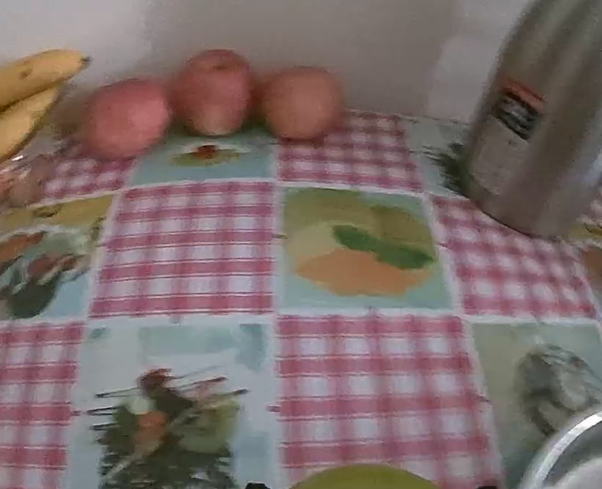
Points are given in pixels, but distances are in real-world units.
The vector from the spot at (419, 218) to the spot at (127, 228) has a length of 22.5 cm.
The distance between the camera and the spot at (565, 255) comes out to 34.5 cm.
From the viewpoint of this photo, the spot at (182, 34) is 39.3 cm away.
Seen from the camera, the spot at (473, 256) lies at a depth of 32.7 cm.
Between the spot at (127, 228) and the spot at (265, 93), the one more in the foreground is the spot at (127, 228).
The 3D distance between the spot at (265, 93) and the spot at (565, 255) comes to 29.9 cm.
